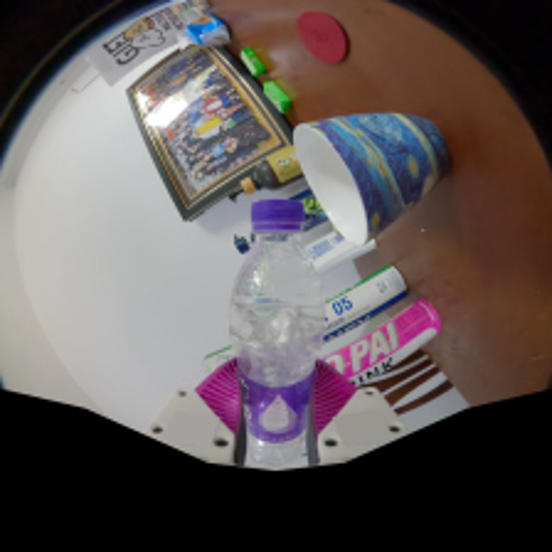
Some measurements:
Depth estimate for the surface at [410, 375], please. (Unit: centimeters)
The surface at [410, 375] sits about 55.1 centimeters away.
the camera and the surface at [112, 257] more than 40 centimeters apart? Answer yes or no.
Yes
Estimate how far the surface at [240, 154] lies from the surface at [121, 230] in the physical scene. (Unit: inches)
That's roughly 17.8 inches.
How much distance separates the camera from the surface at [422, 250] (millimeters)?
Roughly 223 millimeters.
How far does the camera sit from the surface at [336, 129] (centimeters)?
The camera is 9.5 centimeters from the surface at [336, 129].
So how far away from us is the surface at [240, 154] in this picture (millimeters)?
Maybe 450 millimeters.
